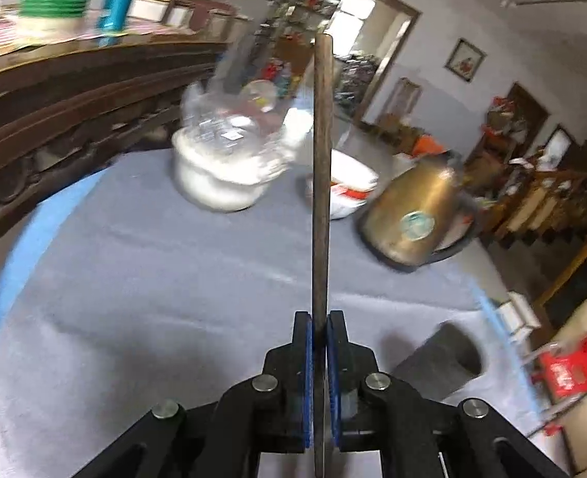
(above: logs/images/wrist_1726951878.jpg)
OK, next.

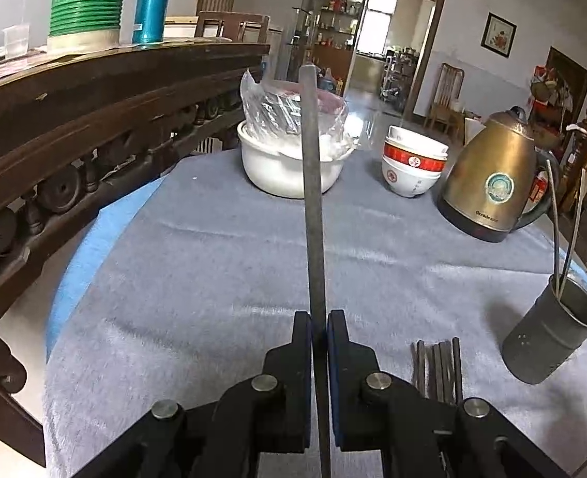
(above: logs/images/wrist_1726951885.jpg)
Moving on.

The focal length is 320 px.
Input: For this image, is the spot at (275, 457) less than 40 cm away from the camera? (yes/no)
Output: yes
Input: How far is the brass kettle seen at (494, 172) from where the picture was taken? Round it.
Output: roughly 43 cm
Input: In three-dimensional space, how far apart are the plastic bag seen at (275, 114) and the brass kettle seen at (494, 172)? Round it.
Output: roughly 35 cm
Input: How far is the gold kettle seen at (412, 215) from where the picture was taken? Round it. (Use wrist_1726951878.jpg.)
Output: roughly 52 cm
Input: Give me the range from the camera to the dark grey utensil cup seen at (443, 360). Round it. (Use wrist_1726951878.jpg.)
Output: roughly 29 cm
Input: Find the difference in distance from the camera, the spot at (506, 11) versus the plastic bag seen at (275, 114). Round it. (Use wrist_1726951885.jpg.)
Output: roughly 245 cm
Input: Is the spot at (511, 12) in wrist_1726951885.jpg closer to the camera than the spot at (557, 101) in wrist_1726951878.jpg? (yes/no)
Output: yes
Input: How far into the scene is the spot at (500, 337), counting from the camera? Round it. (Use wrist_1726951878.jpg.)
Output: roughly 51 cm
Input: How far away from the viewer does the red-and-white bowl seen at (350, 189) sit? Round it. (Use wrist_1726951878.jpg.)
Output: roughly 55 cm
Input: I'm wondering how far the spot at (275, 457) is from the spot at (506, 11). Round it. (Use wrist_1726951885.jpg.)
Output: roughly 524 cm
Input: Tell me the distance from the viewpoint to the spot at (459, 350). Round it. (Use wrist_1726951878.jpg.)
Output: roughly 33 cm
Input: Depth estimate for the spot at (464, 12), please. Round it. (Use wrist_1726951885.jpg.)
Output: roughly 309 cm
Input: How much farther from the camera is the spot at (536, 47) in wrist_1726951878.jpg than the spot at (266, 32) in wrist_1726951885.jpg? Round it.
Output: 186 cm
